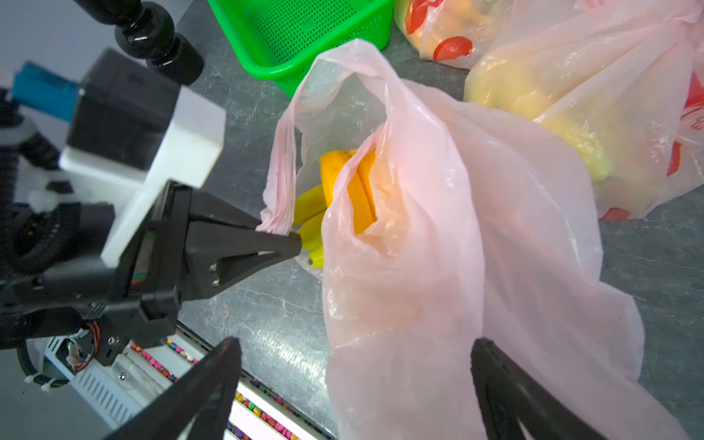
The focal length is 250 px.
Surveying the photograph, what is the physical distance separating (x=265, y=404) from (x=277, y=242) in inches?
9.14

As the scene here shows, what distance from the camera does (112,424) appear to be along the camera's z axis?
0.332m

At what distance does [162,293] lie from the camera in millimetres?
129

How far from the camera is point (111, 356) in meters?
0.356

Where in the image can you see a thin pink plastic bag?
(437,229)

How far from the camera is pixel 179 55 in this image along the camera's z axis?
1.569ft

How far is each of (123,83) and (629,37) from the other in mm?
318

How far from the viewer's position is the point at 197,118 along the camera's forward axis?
0.106 metres

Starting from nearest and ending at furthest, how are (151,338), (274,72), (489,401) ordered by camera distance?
1. (489,401)
2. (151,338)
3. (274,72)

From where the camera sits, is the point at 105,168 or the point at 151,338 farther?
the point at 151,338

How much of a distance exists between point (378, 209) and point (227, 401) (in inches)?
5.26

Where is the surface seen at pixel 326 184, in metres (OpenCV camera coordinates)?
(-0.024, -0.025, 0.218)

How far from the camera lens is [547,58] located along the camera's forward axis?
229 mm

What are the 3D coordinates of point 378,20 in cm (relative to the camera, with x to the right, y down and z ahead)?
(3.5, -26.0, 35.5)

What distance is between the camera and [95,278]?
130 millimetres

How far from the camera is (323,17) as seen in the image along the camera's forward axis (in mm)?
475

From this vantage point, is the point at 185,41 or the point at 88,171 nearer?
the point at 88,171

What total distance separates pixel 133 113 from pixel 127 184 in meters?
0.030
